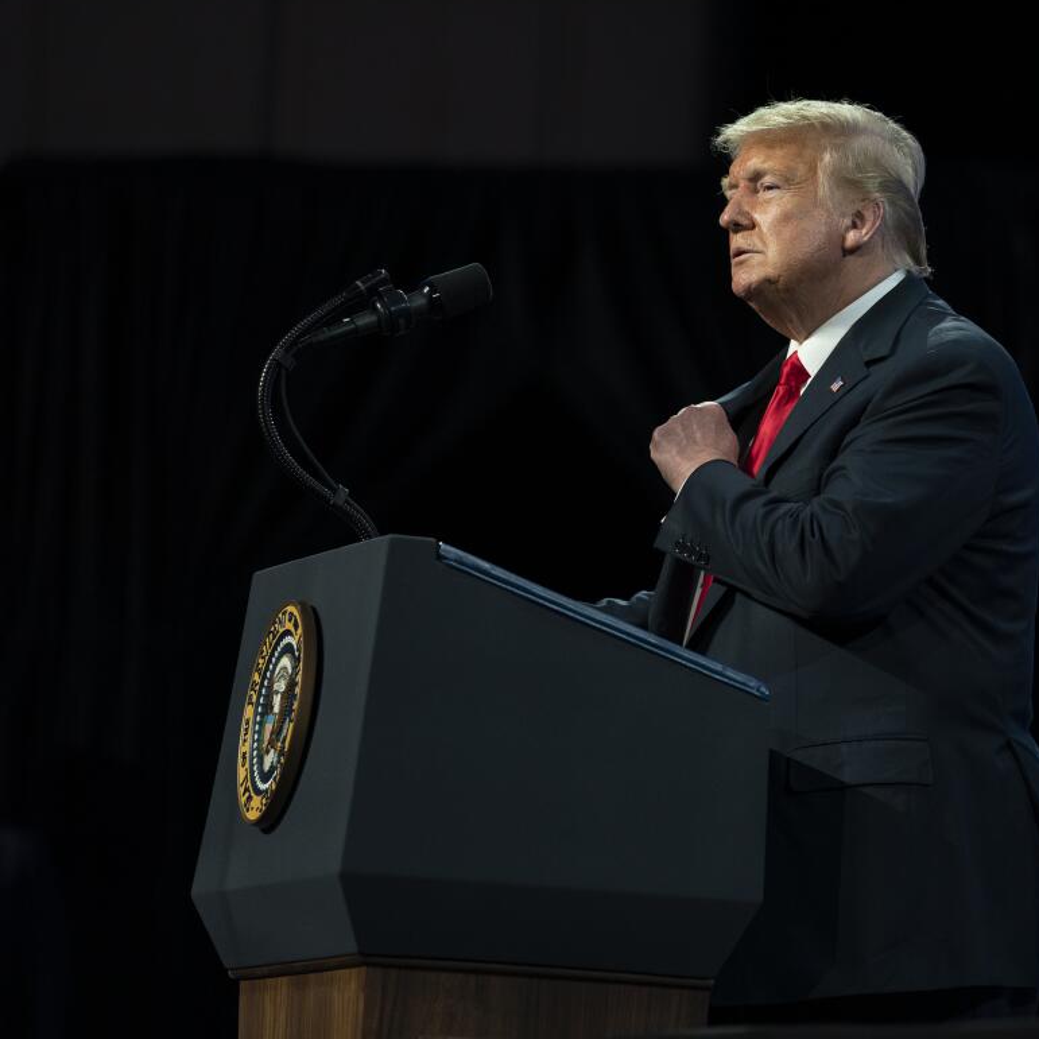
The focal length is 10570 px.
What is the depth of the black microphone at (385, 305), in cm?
1233.8
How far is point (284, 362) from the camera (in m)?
12.259
